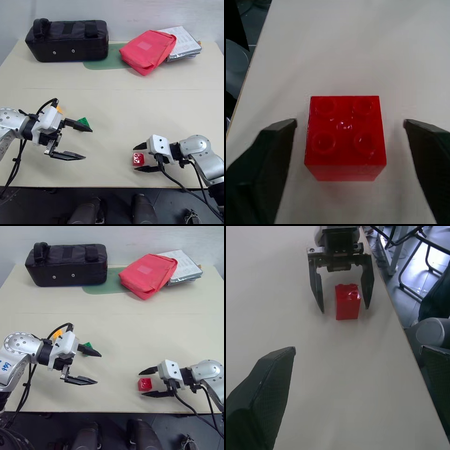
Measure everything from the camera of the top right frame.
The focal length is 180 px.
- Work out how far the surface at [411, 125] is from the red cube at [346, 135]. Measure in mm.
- about 37mm
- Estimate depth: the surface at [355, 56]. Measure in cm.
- about 14.6cm
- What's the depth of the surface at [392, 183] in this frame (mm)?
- about 93mm
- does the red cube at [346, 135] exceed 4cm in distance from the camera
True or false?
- true
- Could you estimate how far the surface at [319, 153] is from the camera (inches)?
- about 2.9in
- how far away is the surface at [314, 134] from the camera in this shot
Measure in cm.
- about 7.8cm
